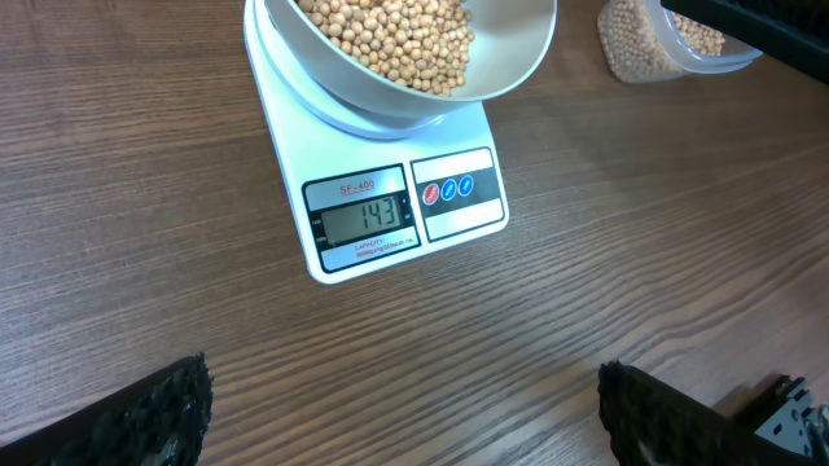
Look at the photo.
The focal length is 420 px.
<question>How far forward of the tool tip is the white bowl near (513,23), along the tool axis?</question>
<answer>~8.6 inches</answer>
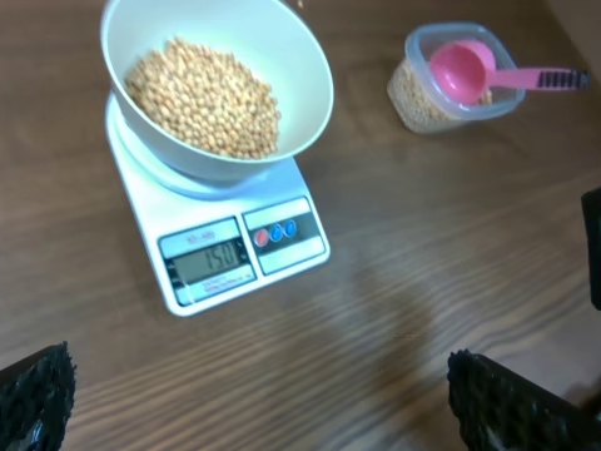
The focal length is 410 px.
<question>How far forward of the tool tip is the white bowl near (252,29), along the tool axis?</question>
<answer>~12.3 inches</answer>
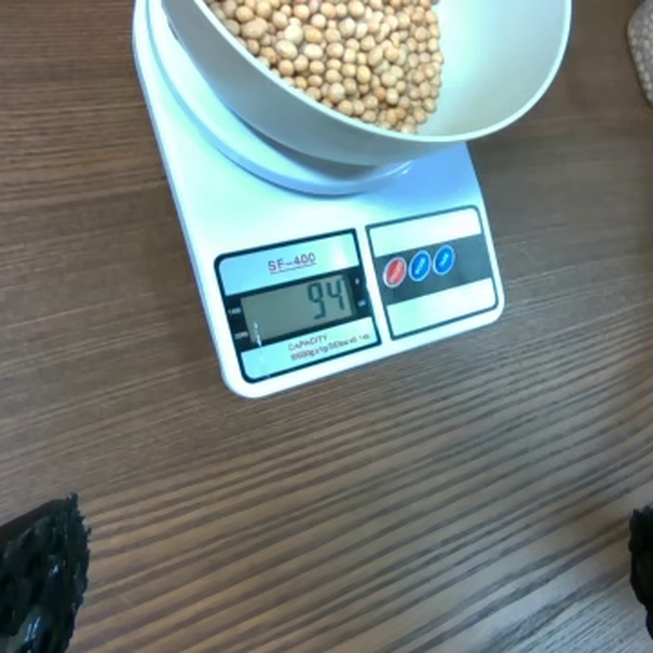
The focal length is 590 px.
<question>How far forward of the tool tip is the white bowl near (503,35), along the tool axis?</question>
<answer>~8.8 inches</answer>
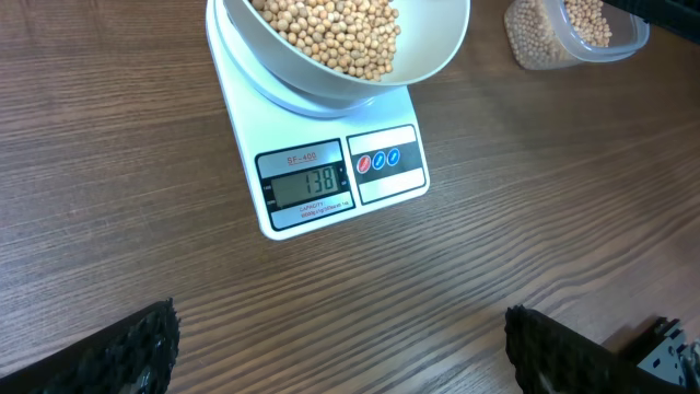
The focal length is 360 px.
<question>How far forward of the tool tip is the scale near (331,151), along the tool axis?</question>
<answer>~7.3 inches</answer>
